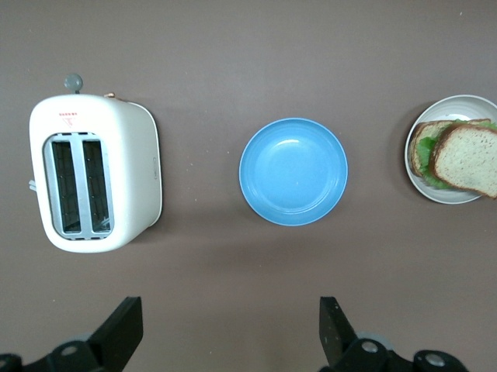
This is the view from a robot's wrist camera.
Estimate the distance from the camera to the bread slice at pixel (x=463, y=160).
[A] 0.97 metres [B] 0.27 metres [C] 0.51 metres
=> C
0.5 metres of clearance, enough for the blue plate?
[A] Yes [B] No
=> A
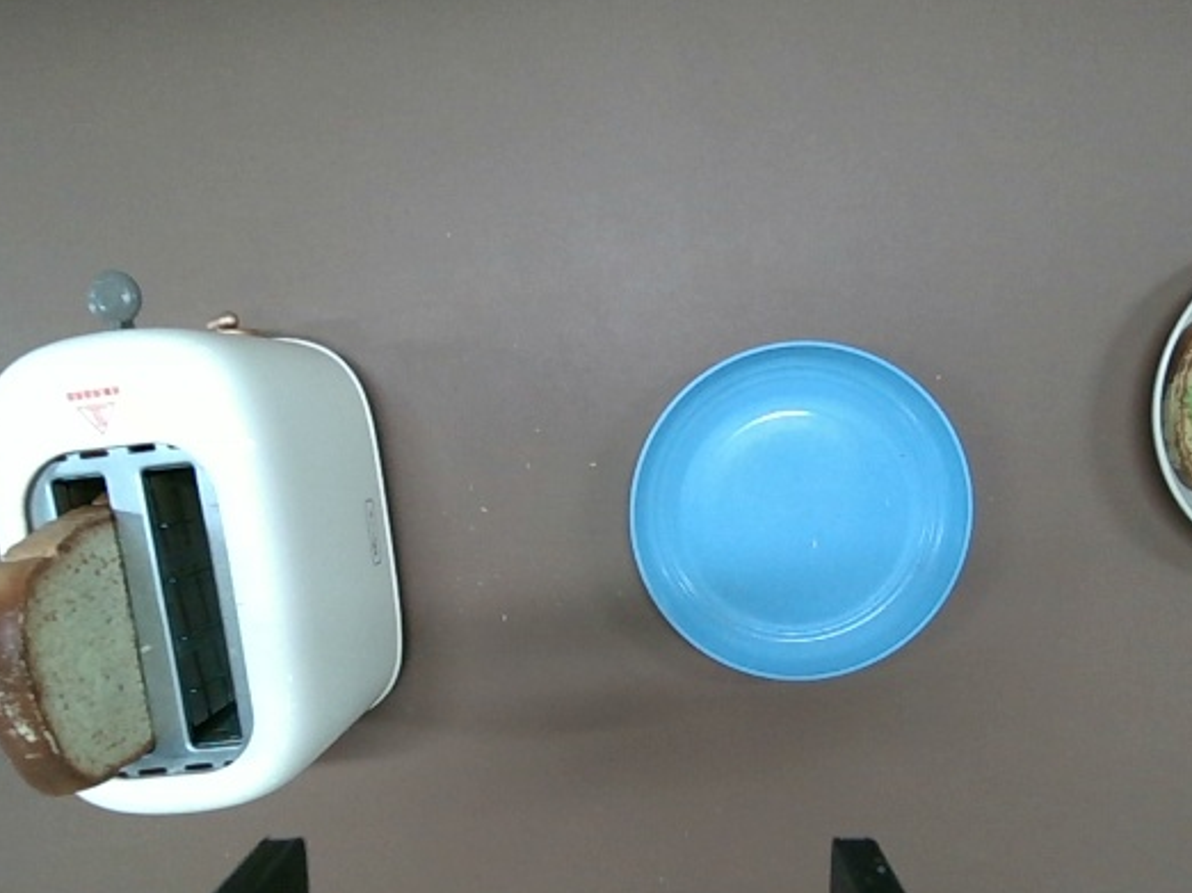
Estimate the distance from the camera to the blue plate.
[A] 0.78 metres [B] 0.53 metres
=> B
